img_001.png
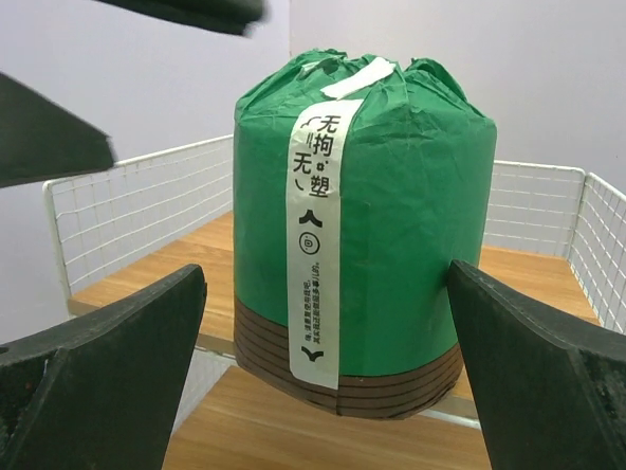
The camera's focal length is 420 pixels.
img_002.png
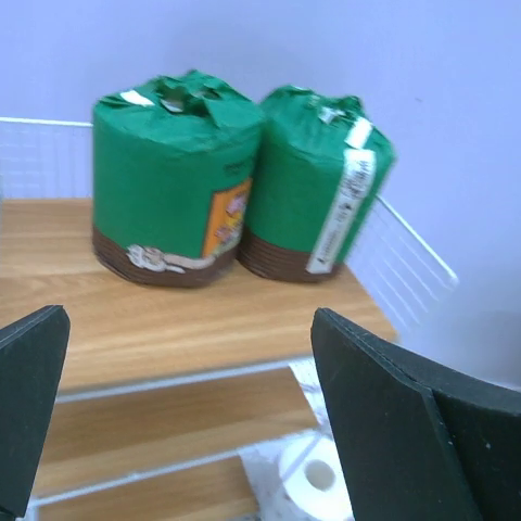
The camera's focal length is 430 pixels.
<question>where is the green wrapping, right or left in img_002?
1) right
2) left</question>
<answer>2</answer>
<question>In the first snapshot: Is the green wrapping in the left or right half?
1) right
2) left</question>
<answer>1</answer>
